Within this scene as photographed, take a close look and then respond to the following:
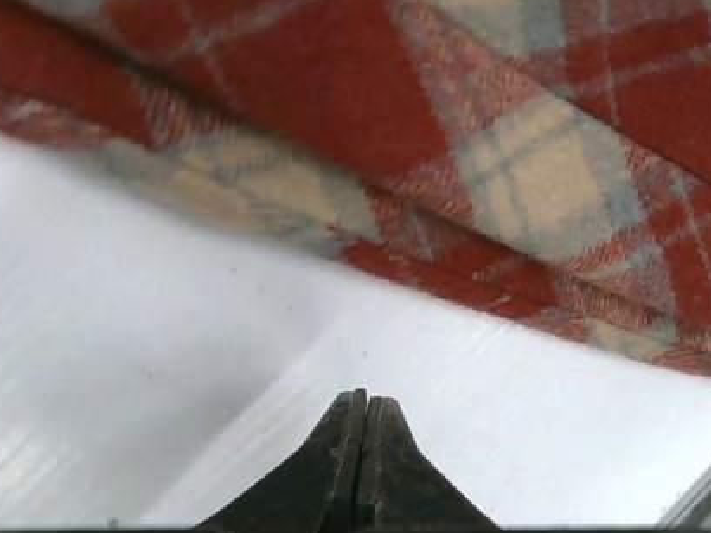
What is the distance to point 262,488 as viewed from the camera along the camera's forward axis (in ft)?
0.295

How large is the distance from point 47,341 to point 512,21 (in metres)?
0.122

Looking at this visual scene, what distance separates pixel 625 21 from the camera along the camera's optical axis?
16.5 centimetres

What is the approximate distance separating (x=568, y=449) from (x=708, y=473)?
8.3 cm

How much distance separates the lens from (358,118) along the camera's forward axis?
0.466 ft

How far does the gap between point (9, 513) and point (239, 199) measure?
0.087m

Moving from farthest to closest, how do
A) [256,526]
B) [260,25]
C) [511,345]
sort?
[511,345] > [260,25] > [256,526]

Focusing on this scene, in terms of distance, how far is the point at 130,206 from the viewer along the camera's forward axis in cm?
14.5

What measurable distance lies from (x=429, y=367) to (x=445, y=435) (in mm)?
24

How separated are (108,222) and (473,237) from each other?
85 millimetres

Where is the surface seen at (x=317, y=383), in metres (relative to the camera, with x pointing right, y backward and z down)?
(-0.010, -0.174, 0.030)

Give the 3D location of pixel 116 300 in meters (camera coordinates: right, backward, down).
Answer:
(-0.051, -0.148, 0.008)

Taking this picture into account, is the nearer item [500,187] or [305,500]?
[305,500]

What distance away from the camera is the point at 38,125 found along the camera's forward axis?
0.426 feet

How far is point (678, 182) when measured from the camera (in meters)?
0.177

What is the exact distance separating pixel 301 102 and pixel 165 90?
0.085 ft

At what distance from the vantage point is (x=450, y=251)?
0.170m

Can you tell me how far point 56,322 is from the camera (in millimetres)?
144

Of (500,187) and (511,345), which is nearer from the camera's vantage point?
(500,187)

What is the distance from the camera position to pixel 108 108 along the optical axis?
131mm

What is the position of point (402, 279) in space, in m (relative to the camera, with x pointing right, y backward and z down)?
(0.012, -0.166, 0.003)

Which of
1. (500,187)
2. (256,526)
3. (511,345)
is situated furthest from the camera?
(511,345)

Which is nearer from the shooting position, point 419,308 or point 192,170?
point 192,170
